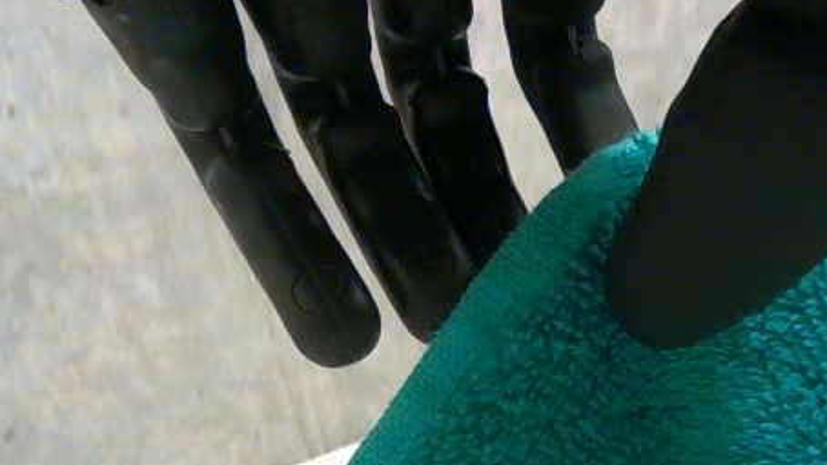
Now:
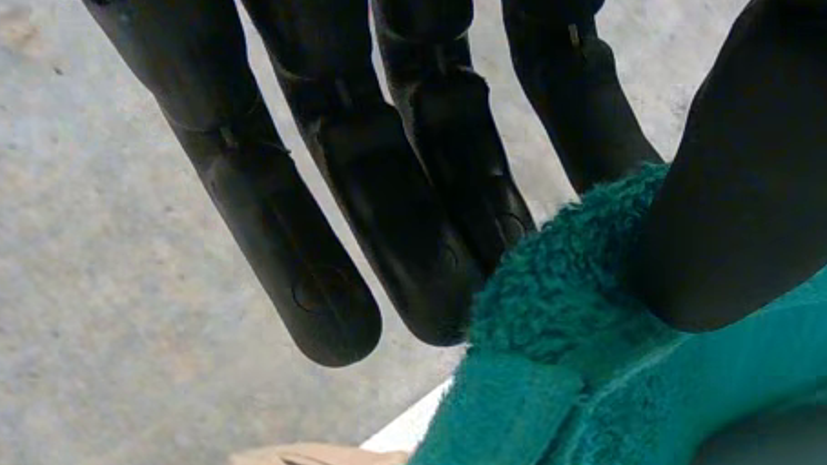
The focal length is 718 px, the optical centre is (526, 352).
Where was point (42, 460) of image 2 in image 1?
out of view
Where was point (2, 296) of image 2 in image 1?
out of view
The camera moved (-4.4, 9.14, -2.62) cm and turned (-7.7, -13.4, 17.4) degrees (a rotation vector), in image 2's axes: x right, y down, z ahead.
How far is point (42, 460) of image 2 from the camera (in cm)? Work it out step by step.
Same point in image 1: out of view, so can't triangulate
Depth by eye: about 55.7 cm
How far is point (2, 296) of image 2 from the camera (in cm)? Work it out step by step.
Same point in image 1: out of view, so can't triangulate
Depth by eye: about 53.6 cm
